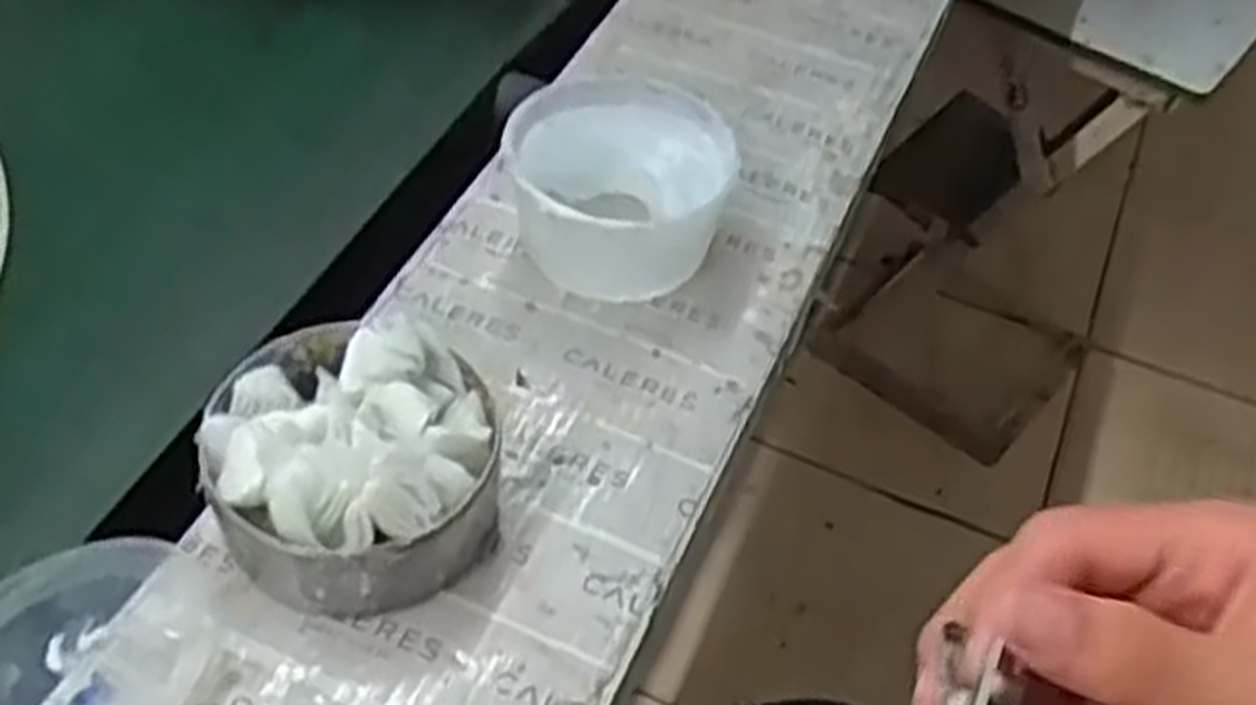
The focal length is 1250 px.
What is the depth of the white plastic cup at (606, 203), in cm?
65.9
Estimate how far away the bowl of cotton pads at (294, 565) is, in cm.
52.2
